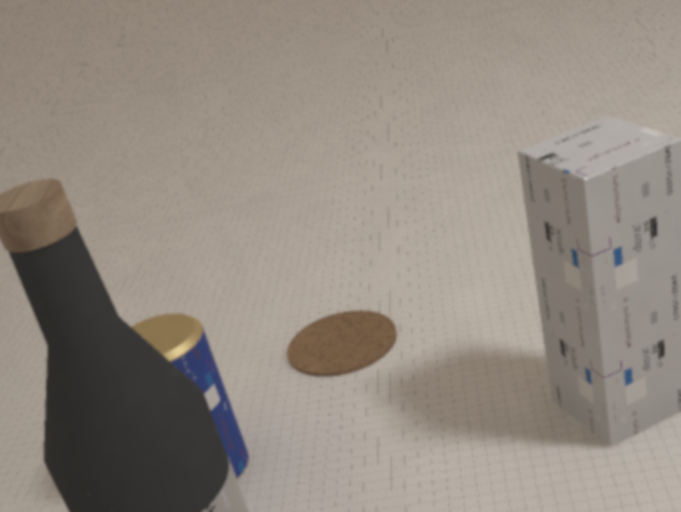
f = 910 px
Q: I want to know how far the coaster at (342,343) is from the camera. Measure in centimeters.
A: 78 centimeters
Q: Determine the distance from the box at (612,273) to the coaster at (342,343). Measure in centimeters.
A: 29 centimeters
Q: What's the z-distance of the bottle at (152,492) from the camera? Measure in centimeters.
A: 38 centimeters
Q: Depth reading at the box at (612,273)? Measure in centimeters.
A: 54 centimeters
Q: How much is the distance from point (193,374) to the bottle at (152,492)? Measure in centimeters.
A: 22 centimeters
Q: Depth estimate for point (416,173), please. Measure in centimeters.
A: 109 centimeters
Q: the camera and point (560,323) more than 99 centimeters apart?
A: No
